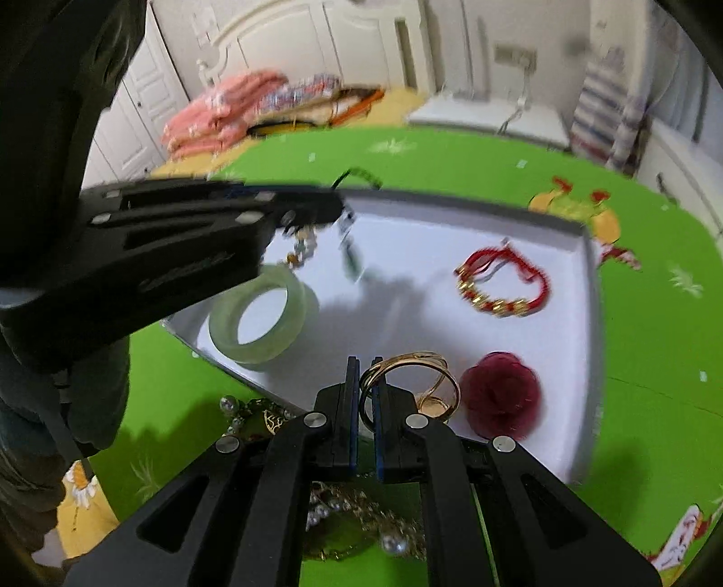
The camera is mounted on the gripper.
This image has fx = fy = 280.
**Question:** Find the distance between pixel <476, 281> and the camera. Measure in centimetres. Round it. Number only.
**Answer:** 18

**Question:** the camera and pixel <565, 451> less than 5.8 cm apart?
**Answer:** No

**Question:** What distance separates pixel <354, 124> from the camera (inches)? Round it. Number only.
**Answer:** 33

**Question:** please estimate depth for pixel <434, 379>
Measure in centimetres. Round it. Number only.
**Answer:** 15

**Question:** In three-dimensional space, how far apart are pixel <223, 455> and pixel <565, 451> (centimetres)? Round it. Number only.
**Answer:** 16

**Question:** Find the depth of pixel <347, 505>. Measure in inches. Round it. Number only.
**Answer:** 4

